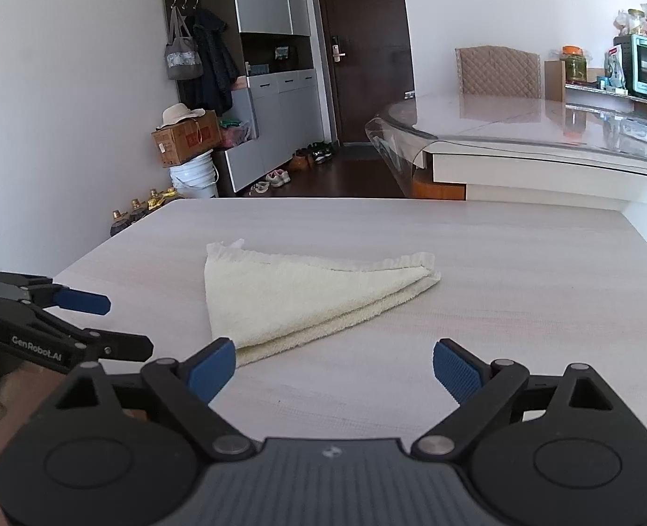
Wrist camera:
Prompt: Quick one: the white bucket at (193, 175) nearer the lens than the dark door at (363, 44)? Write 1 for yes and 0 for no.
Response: 1

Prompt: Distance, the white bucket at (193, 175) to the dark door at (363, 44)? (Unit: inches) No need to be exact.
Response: 91 inches.

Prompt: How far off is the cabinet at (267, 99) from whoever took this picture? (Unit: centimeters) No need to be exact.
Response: 258 centimeters.

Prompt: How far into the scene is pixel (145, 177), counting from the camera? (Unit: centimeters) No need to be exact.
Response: 200 centimeters.

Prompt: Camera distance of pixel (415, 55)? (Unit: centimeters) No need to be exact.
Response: 161 centimeters.

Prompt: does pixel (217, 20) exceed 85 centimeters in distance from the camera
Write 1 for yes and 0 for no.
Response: 1

